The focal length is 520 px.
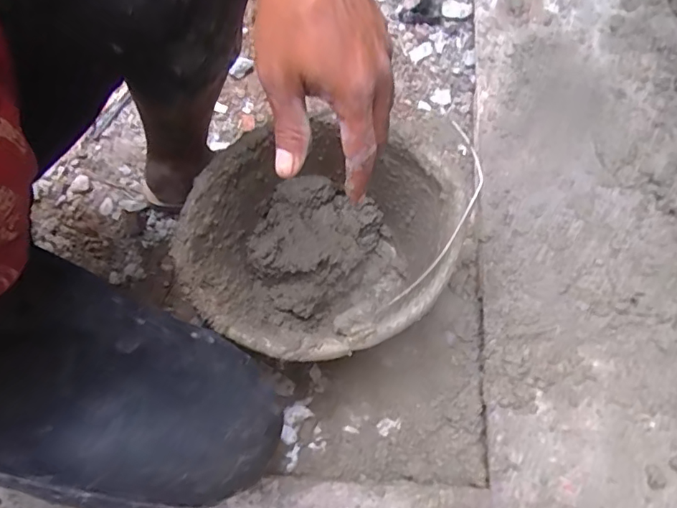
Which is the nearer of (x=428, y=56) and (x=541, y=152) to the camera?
(x=541, y=152)

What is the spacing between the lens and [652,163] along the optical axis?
0.73 metres

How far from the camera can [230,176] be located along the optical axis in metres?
0.61

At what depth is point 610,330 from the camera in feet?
2.20

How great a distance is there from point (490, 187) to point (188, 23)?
46.5cm

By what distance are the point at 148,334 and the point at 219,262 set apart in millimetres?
163

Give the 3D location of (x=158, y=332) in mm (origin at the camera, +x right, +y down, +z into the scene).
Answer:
(-170, 74, 494)

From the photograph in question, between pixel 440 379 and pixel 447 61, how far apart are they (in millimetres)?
529

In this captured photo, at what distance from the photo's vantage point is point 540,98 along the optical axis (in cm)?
78.1

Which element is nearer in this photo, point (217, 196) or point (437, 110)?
point (217, 196)

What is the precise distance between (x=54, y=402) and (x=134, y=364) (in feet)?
0.22

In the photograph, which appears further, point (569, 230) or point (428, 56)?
point (428, 56)

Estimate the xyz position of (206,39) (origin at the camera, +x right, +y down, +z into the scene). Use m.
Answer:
(-0.118, -0.193, 0.470)

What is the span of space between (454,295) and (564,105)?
328mm

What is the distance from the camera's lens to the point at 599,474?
2.023ft

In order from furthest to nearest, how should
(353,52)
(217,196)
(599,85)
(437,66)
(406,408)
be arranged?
(437,66) → (599,85) → (406,408) → (217,196) → (353,52)

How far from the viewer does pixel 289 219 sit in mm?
683

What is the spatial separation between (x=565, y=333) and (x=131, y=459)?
0.53m

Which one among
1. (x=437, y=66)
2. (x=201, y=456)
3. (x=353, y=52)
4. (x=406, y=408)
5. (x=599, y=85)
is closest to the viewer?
(x=353, y=52)

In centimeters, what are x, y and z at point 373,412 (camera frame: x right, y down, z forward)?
(4.6, 20.9, 69.3)

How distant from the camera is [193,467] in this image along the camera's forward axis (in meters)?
0.45

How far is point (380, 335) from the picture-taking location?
51.8 cm

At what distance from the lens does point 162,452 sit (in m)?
0.44
